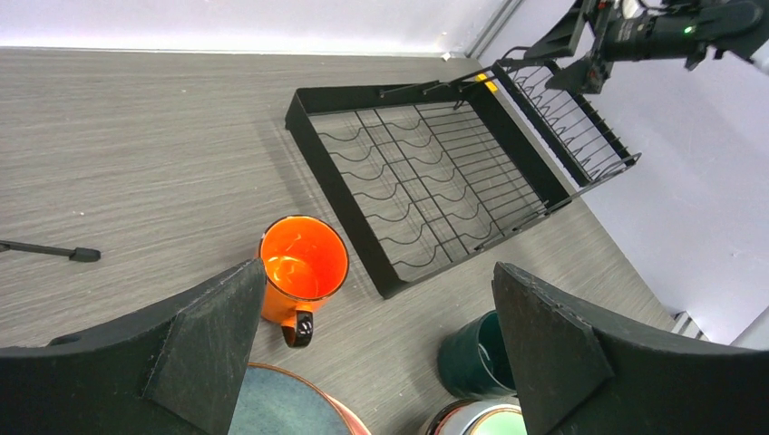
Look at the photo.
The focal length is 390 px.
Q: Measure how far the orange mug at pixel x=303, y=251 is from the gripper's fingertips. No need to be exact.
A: 29 centimetres.
